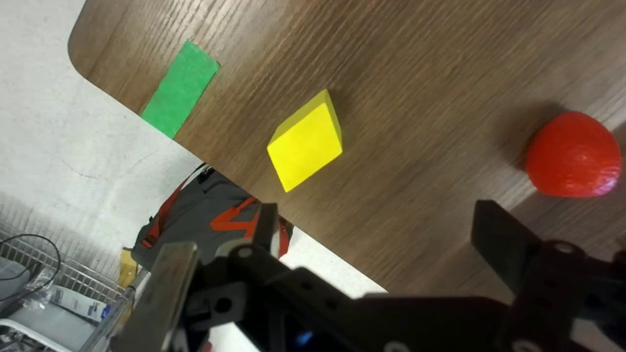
From the viewpoint of this photo, the surface at <288, 254> is 1.114 meters away.
When the surface at <419, 329> and the surface at <568, 255> are compared by camera distance, the farther is the surface at <568, 255>.
In the real scene, the surface at <445, 44> and the surface at <568, 298> are separated by 0.157 meters, point to point.
From where the picture was taken, the surface at <445, 44> is about 0.202 meters away.
Between the surface at <541, 105> and the surface at <99, 171>, the one that comes first in depth is the surface at <541, 105>.
Measured from the camera, the surface at <568, 298> is 0.086 meters away.
The distance separating the surface at <568, 255> and the surface at <99, 171> is roughly 1.143 meters.
